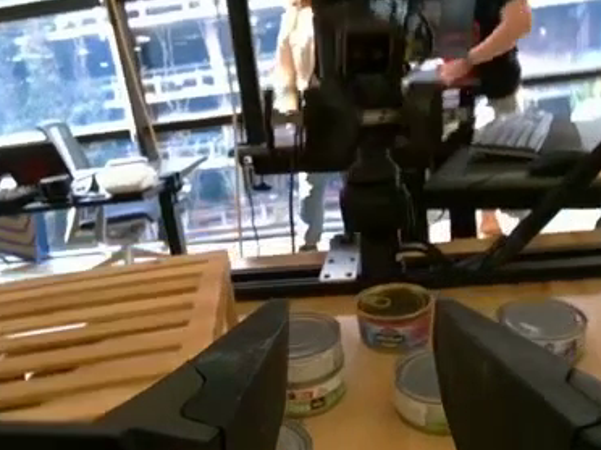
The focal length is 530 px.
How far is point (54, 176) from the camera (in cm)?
235.8
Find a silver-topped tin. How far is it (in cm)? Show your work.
Position in the image: (546, 320)
Endpoints: (510, 301), (583, 340)
Apparent size = sqrt((583 - 510)**2 + (340 - 301)**2) = 83 px
Real size ~ 7.8 cm
Depth = focal length * real size / apparent size = 530 * 7.8 / 83 = 49.8 cm
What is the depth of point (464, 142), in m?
1.09
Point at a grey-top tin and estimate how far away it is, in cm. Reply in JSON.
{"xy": [317, 354], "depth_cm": 44.9}
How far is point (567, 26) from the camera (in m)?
3.28
